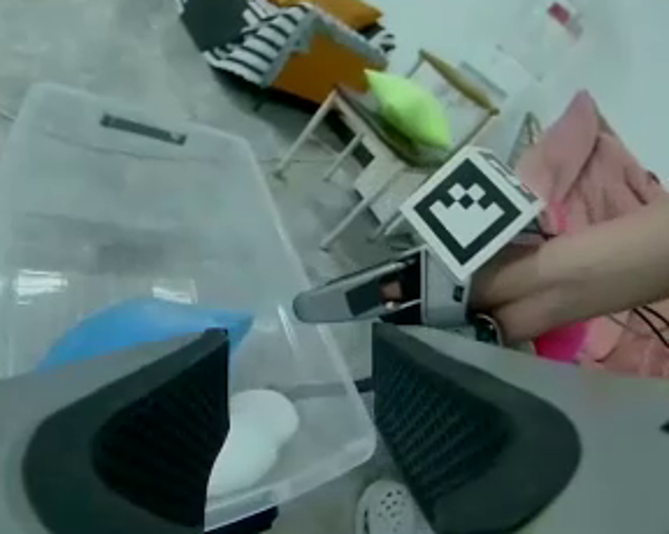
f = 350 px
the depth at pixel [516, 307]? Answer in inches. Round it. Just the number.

9

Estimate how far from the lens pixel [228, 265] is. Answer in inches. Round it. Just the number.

33

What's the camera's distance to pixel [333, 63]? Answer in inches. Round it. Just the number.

55

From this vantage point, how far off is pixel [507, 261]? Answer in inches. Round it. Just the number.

9

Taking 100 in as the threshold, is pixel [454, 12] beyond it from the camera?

No.

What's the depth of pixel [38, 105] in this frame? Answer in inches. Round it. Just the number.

15

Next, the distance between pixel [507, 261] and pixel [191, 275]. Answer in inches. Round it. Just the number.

27

